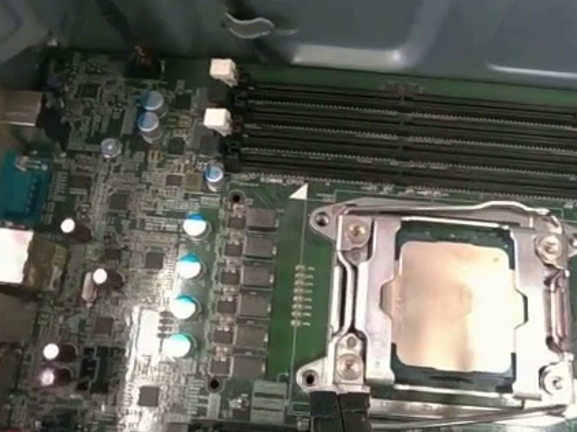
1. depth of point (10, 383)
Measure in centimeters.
18.1 centimeters.
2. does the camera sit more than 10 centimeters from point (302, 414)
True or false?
True.
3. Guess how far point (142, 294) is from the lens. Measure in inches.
7.6 inches.
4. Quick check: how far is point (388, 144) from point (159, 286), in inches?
3.9 inches.
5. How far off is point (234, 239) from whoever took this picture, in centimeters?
19.7 centimeters.
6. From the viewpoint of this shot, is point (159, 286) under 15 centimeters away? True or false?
False.
